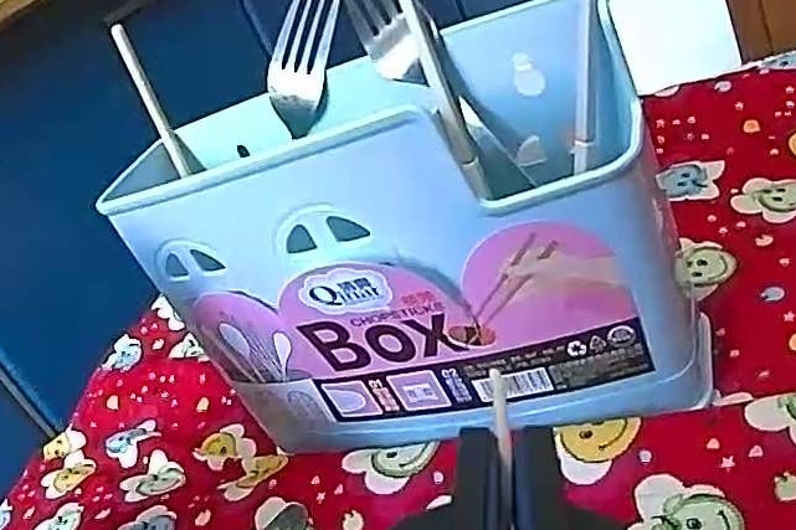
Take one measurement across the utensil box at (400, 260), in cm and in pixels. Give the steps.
Real size ≈ 14.0 cm
Opposite edges: (341, 66), (453, 433)
Apparent size = √((453 - 341)² + (433 - 66)²) = 384 px
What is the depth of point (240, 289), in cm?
25.5
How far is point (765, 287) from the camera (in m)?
0.30
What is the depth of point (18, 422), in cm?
60.8
